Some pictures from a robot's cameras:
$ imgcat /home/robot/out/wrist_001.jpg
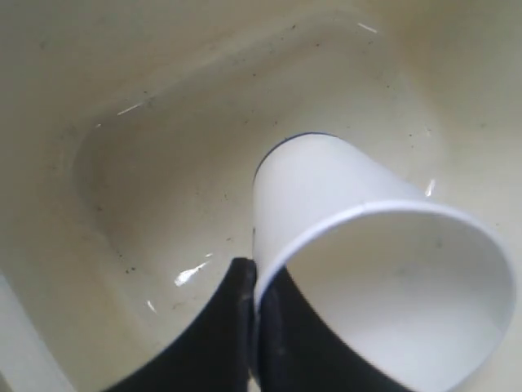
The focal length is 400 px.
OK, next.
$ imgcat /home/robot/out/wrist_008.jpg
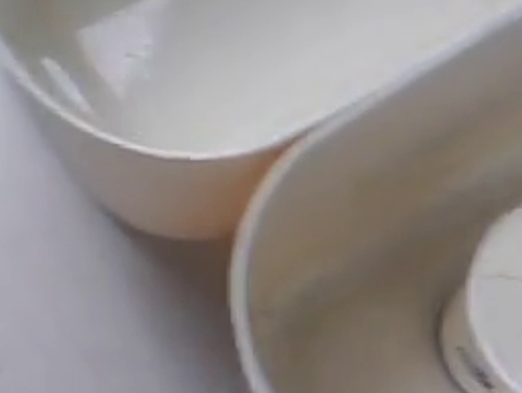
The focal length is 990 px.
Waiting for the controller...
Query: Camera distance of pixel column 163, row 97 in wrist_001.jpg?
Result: Along the camera's viewing axis, pixel column 163, row 97 in wrist_001.jpg is 22.3 cm out.
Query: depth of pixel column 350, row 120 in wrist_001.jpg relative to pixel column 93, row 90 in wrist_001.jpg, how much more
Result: How much farther pixel column 350, row 120 in wrist_001.jpg is than pixel column 93, row 90 in wrist_001.jpg from the camera: 4.7 cm.
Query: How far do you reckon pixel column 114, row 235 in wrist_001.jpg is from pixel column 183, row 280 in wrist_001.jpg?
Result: Measured in 3D, the distance from pixel column 114, row 235 in wrist_001.jpg to pixel column 183, row 280 in wrist_001.jpg is 4.5 cm.
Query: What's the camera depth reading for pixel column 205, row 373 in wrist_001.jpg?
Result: The photo places pixel column 205, row 373 in wrist_001.jpg at a depth of 6.3 cm.
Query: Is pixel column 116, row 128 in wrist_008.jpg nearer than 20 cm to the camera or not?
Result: Nope
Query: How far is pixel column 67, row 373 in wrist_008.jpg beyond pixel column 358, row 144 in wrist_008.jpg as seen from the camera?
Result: Taking pixel column 358, row 144 in wrist_008.jpg as the reference, pixel column 67, row 373 in wrist_008.jpg is farther away by 10.5 cm.
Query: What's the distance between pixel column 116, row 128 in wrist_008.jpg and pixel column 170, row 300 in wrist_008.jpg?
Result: Going straight from pixel column 116, row 128 in wrist_008.jpg to pixel column 170, row 300 in wrist_008.jpg covers 7.2 cm.
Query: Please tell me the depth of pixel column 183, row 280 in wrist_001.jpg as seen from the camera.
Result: From where the picture was taken, pixel column 183, row 280 in wrist_001.jpg is about 22.5 cm away.
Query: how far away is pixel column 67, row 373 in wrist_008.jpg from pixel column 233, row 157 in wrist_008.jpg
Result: In the real scene, pixel column 233, row 157 in wrist_008.jpg and pixel column 67, row 373 in wrist_008.jpg are separated by 16.6 cm, point to point.
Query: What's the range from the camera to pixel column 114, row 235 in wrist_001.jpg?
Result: The distance from the camera to pixel column 114, row 235 in wrist_001.jpg is 21.6 cm.
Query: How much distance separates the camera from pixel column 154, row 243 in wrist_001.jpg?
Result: Along the camera's viewing axis, pixel column 154, row 243 in wrist_001.jpg is 22.1 cm out.
